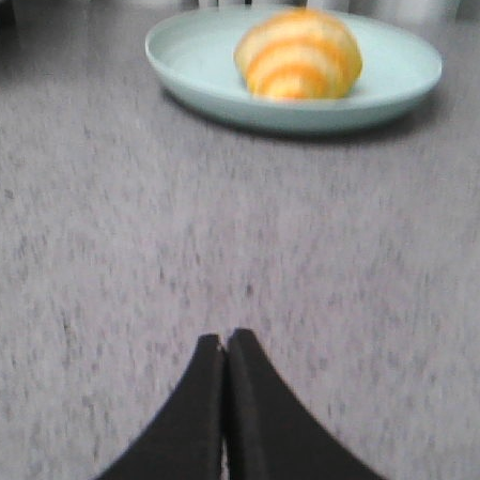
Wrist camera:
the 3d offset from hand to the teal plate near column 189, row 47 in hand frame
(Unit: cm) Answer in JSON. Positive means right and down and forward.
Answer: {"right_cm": -2.7, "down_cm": -6.0, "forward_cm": 34.1}
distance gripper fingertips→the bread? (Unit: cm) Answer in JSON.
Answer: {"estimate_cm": 25.1}
